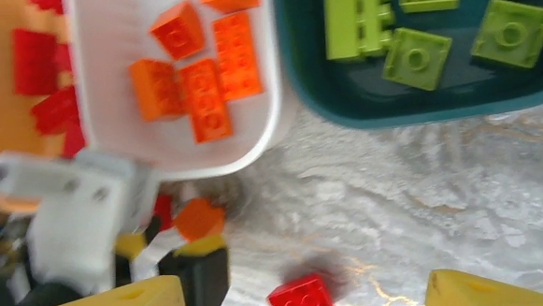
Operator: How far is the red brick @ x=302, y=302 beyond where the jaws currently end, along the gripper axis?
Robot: The red brick @ x=302, y=302 is 0.126 m ahead.
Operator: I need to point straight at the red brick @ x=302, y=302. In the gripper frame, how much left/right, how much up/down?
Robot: Move the gripper 0.001 m to the right and 0.143 m down.
